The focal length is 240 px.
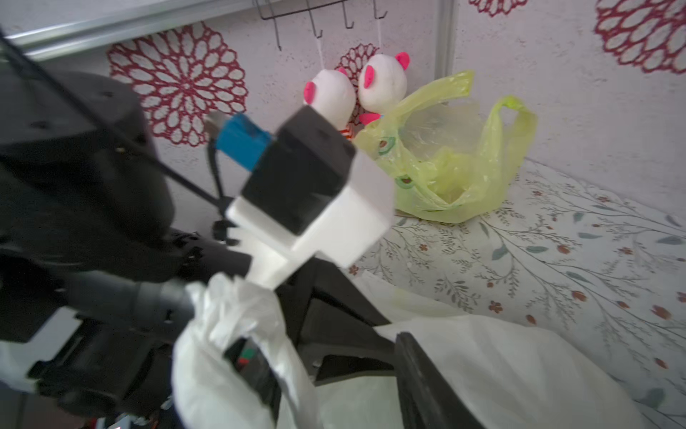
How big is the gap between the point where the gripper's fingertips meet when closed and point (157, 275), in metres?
0.09

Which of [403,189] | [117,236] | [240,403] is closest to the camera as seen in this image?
[240,403]

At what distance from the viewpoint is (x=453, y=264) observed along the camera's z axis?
38.4 cm

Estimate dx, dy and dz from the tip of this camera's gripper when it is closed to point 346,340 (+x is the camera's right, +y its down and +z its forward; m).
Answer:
(0.003, 0.006, 0.017)

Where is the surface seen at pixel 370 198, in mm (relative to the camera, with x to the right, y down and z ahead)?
(10, -3, 76)

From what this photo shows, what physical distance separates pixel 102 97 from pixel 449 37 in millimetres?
724

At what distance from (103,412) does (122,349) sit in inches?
2.49

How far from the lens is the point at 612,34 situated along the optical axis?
0.38 metres

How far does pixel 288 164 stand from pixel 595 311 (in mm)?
427

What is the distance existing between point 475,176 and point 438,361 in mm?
224

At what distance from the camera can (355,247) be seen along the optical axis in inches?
3.16

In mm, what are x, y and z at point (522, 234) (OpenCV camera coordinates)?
(303, 37, 398)

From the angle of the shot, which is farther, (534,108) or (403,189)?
(534,108)

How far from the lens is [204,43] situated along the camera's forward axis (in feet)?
1.36

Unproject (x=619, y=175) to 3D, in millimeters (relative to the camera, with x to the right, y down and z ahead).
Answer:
(508, -58, 435)

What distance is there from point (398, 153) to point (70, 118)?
15.19 inches

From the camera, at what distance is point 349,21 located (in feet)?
1.63

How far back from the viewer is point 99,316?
12.8cm

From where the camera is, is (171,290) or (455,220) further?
(455,220)

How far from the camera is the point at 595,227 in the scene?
0.38 meters

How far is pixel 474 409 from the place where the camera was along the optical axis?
0.21 metres

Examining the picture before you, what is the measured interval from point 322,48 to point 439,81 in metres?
0.25

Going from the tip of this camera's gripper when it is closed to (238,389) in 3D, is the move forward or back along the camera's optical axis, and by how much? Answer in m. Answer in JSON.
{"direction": "back", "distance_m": 0.030}

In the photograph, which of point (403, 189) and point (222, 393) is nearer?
point (222, 393)

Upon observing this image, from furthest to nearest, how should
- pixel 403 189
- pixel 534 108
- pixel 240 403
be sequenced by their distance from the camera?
pixel 534 108
pixel 403 189
pixel 240 403

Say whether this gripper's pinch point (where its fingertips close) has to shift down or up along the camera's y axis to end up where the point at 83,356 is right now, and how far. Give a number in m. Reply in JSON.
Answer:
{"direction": "down", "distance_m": 0.076}

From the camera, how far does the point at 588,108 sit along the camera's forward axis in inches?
17.15
